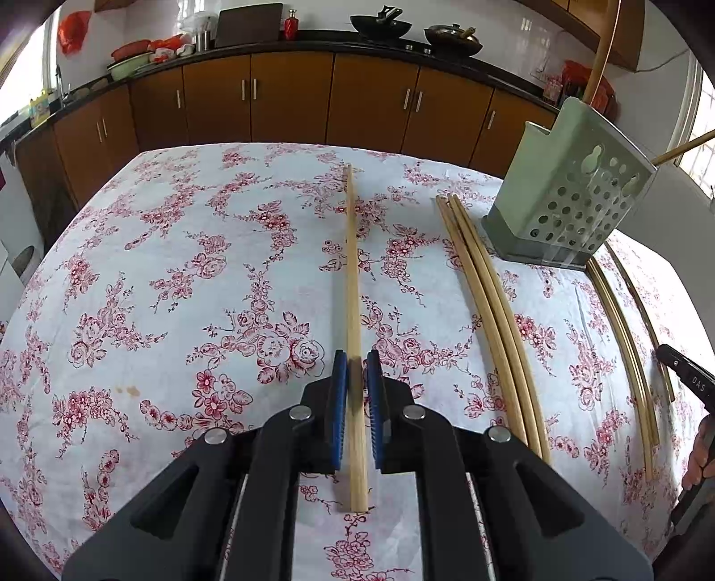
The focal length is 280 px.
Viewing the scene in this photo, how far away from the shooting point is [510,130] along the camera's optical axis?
42.79 inches

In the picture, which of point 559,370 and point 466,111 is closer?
point 559,370

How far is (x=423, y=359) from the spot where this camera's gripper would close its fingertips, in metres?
0.036

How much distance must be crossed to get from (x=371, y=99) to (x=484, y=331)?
1.262 m

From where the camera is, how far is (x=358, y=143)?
1.227m

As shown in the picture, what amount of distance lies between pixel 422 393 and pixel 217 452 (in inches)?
3.88

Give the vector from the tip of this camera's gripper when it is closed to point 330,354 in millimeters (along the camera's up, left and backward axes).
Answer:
(3, 13, -3)

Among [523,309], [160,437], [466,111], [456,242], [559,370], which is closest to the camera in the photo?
[160,437]

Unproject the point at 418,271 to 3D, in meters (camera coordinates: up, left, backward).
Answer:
(0.013, -0.041, -0.179)

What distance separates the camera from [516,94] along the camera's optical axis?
92.4 centimetres

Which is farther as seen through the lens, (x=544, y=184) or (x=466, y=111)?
(x=466, y=111)

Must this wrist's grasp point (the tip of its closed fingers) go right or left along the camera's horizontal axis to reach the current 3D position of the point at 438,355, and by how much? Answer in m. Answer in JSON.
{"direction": "right", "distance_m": 0.044}

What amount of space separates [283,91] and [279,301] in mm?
1278

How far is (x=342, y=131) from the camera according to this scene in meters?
1.173

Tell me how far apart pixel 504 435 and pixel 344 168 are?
0.253 meters

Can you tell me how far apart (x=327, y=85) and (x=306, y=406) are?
4.331 ft

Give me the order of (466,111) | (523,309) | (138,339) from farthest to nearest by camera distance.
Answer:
1. (466,111)
2. (523,309)
3. (138,339)

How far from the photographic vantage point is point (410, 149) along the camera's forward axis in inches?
48.87

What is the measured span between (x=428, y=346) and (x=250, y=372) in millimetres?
93

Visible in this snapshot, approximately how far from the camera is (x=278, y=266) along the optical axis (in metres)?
0.165

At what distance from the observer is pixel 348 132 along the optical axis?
3.871 ft

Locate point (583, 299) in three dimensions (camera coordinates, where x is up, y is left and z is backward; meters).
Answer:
(-0.008, -0.209, -0.190)

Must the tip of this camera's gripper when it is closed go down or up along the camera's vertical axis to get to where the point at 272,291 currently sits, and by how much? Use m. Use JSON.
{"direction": "up", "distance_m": 0.034}

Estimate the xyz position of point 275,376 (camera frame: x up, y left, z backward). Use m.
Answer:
(-0.041, 0.038, -0.121)

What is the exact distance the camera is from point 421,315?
15.7 centimetres

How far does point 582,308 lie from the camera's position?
0.182m

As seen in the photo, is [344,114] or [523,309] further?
[344,114]
